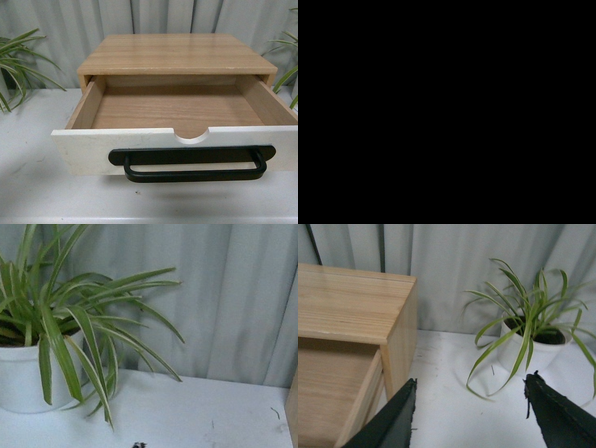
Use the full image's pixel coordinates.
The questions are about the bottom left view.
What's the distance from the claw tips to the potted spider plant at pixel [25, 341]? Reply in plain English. approx 0.414 meters
